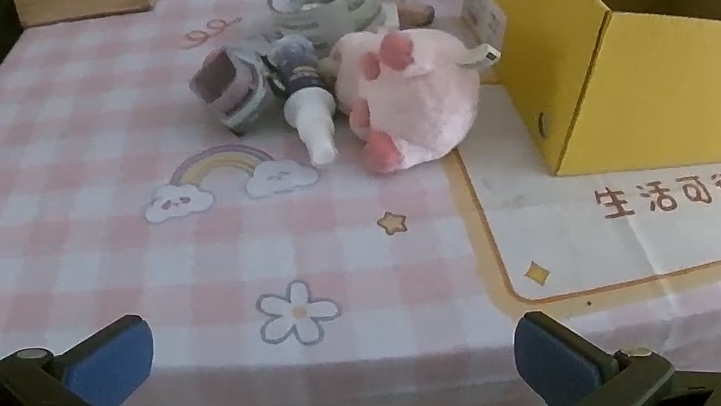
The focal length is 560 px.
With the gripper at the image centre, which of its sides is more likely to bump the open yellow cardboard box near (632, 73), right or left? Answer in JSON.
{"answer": "right"}
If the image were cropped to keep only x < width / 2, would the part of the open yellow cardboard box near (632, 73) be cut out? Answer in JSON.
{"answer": "yes"}
